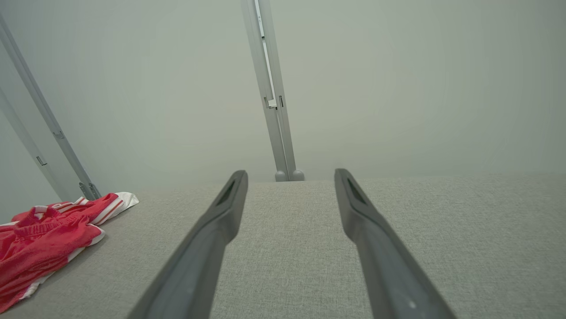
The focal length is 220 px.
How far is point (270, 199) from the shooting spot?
1.333ft

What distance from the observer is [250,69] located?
0.666 metres

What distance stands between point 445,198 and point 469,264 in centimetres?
12.9

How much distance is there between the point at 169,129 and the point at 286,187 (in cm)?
60.3

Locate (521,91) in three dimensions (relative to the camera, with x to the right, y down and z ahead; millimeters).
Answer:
(594, -169, 516)

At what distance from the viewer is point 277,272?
0.257m

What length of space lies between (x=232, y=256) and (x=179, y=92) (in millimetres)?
654

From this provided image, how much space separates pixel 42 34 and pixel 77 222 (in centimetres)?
91.6

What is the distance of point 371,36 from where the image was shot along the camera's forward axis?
0.553 meters

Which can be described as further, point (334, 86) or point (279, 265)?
point (334, 86)

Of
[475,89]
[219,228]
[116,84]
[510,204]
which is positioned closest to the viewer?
[219,228]

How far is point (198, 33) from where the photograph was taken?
0.654 metres

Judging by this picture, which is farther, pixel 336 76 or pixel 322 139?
pixel 322 139

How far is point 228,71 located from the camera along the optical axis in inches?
26.94

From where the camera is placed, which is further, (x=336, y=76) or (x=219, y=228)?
(x=336, y=76)

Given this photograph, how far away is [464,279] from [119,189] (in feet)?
4.203

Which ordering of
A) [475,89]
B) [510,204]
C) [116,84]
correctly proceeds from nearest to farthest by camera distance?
1. [510,204]
2. [475,89]
3. [116,84]

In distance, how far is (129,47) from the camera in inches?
28.46

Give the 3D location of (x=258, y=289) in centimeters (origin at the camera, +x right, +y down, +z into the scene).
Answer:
(-2.7, 14.5, 24.2)

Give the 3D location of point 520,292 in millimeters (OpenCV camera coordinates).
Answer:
(221, 124, 189)

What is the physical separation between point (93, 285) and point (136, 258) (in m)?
0.057

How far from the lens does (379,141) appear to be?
658 mm

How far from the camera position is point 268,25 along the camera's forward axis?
0.603 metres
